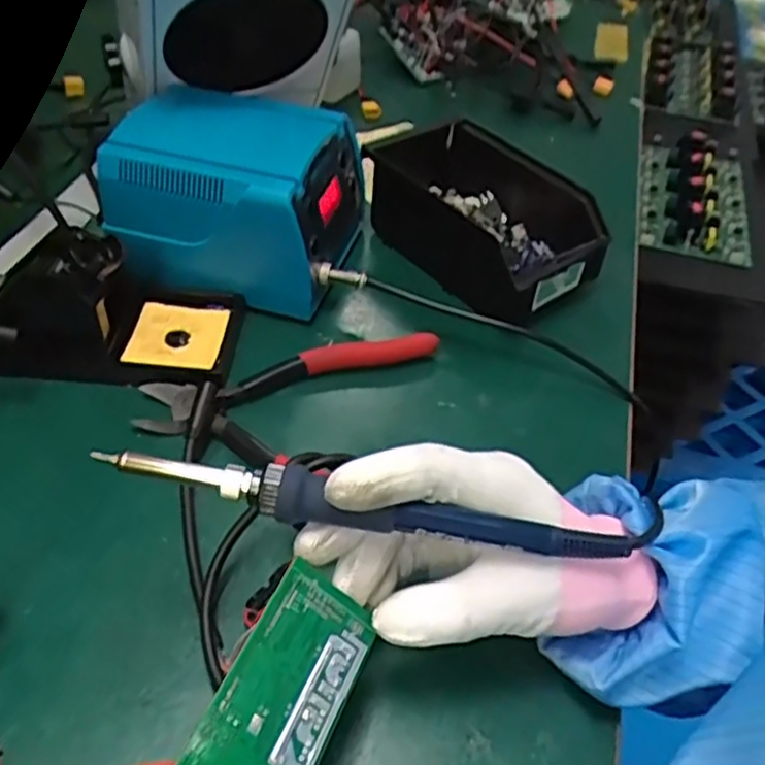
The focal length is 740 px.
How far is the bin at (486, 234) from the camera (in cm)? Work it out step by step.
Opposite edges: (365, 148), (587, 281)
Actual span across the line of sight ≈ 18.5 cm
Span in pixels = √((587 − 365)² + (281 − 148)²) = 259 px
Distance from the camera = focal length × actual span ÷ span in pixels = 740 × 18.5 ÷ 259 = 52.9 cm
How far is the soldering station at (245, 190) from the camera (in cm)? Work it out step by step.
Opposite edges: (100, 204), (363, 204)
Actual span across the line of sight ≈ 17.8 cm
Span in pixels = 363 − 100 = 263 px
Distance from the camera = focal length × actual span ÷ span in pixels = 740 × 17.8 ÷ 263 = 50.1 cm
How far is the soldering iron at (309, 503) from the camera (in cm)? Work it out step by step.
Opposite edges: (94, 458), (654, 530)
Actual span across the line of sight ≈ 21.7 cm
Span in pixels = √((654 − 94)² + (530 − 458)²) = 565 px
Distance from the camera = focal length × actual span ÷ span in pixels = 740 × 21.7 ÷ 565 = 28.4 cm
